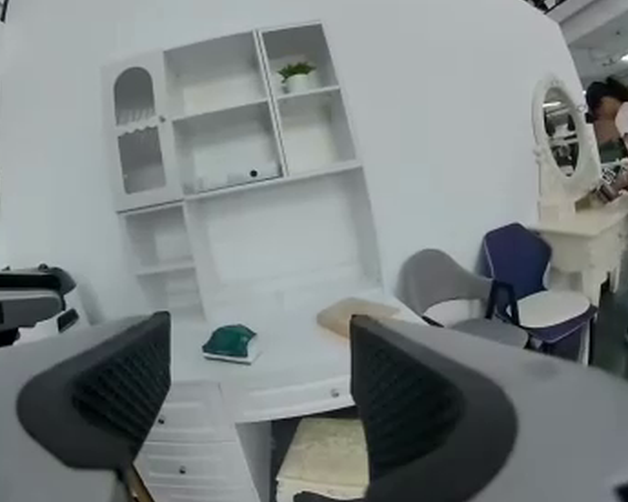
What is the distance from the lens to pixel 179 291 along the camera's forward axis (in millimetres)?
1273

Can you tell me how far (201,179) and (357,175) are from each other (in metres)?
0.65

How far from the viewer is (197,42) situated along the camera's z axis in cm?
85.9

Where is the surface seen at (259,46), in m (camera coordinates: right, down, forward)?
(-0.194, -0.826, 0.905)

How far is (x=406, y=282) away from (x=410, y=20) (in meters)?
1.46

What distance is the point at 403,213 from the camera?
1.41m

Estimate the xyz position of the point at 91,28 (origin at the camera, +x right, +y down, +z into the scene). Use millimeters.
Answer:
(-1258, -1258, 920)

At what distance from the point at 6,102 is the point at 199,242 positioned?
1.68 meters

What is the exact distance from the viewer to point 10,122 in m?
0.93

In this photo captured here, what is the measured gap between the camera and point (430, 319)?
4.833 feet

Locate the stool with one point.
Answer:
[328, 453]

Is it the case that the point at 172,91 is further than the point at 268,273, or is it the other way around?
the point at 268,273

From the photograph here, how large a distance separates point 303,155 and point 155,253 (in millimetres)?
880

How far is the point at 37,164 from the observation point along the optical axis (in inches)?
40.46

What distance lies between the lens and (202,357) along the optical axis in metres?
0.84

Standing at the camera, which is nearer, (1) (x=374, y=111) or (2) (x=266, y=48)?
(2) (x=266, y=48)

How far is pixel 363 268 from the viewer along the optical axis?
139.4 centimetres
